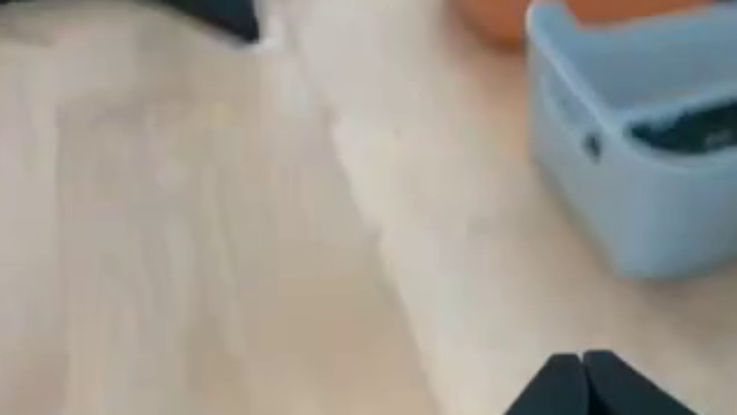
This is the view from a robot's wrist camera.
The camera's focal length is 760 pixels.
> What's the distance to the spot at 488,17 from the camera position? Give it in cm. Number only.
48.1
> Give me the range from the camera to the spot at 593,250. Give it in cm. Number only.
35.7
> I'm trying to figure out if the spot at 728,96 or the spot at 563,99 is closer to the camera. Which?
spot at 563,99
